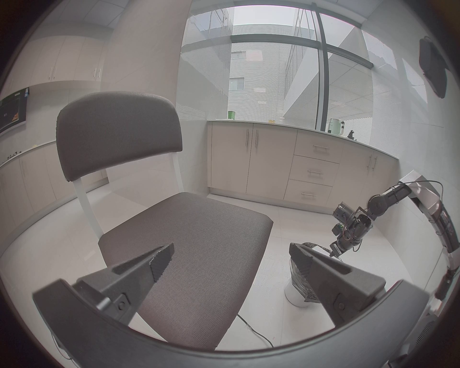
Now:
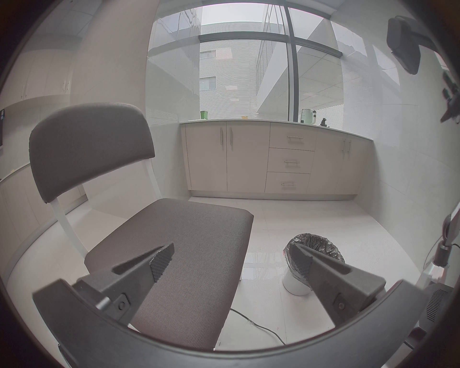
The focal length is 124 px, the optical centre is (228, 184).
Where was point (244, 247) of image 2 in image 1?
[261, 252]
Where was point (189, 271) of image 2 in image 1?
[205, 268]
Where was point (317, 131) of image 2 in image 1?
[344, 143]
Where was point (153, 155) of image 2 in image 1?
[180, 149]
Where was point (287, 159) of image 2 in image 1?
[311, 168]
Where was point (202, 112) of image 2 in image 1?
[230, 112]
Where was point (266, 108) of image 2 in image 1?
[293, 114]
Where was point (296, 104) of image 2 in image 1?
[325, 113]
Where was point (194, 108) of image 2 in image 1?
[222, 107]
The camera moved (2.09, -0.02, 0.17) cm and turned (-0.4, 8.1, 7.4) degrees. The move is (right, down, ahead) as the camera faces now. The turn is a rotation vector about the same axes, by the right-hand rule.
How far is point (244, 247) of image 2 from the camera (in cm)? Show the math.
Same point in image 1: (261, 252)
Lens distortion: too large to triangulate
Depth ≈ 26.6 cm
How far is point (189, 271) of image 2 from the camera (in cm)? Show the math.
Same point in image 1: (205, 268)
Lens distortion: too large to triangulate
Depth ≈ 19.5 cm
